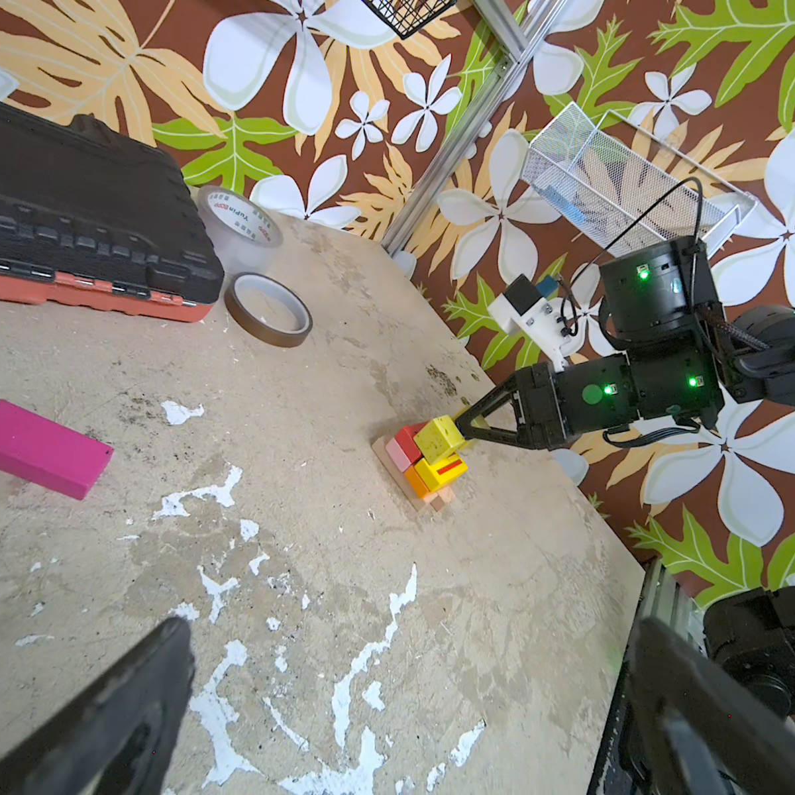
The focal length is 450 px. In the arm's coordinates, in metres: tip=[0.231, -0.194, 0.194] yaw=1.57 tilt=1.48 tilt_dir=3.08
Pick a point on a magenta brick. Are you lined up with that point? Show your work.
Magenta brick: at (33, 447)
Spot straight below the gripper: below the picture
Gap right in the picture ≈ -0.126 m
Gap up in the picture ≈ 0.136 m
Picture right, in the arm's axes = (cos(yaw), sin(yaw)) = (cos(1.57), sin(1.57)) = (0.001, 1.000)
Picture up, in the arm's axes = (-sin(yaw), cos(yaw)) = (-1.000, 0.001)
Move = gap right * picture right + gap up * picture up = -0.126 * (0.001, 1.000) + 0.136 * (-1.000, 0.001) = (-0.136, -0.126) m
New position = tip + move = (0.231, -0.194) + (-0.136, -0.126) = (0.095, -0.320) m
Length of the move = sqrt((-0.136)^2 + (-0.126)^2) = 0.185 m
Lined up (within 0.02 m)? 0.185 >= 0.02, so no
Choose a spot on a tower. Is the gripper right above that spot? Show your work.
Tower: at (424, 460)
Spot straight below the gripper: below the picture
Gap right in the picture ≈ 0.117 m
Gap up in the picture ≈ 0.259 m
Picture right, in the arm's axes = (cos(yaw), sin(yaw)) = (cos(1.57), sin(1.57)) = (0.001, 1.000)
Picture up, in the arm's axes = (-sin(yaw), cos(yaw)) = (-1.000, 0.001)
Move = gap right * picture right + gap up * picture up = 0.117 * (0.001, 1.000) + 0.259 * (-1.000, 0.001) = (-0.259, 0.117) m
New position = tip + move = (0.231, -0.194) + (-0.259, 0.117) = (-0.028, -0.077) m
Length of the move = sqrt((-0.259)^2 + 0.117^2) = 0.284 m
Lined up (within 0.02 m)? 0.284 >= 0.02, so no
